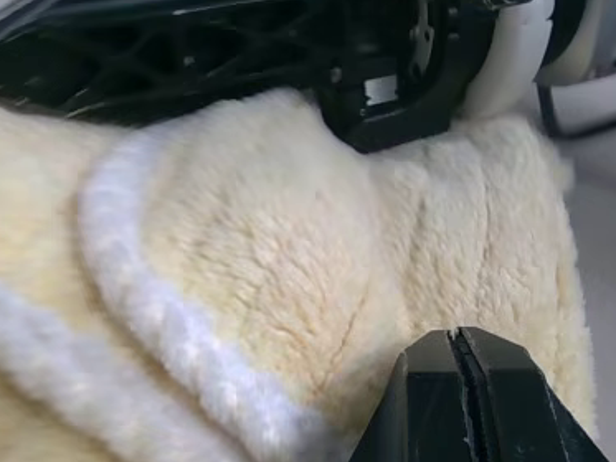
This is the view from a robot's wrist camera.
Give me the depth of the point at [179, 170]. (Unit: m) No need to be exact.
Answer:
0.11 m
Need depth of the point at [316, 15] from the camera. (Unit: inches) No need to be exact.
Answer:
5 in
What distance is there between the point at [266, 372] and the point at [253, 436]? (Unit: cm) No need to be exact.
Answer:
1 cm
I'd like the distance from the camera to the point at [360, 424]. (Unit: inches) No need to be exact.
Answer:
3 in
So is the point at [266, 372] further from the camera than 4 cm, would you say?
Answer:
yes
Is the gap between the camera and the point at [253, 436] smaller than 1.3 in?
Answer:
no
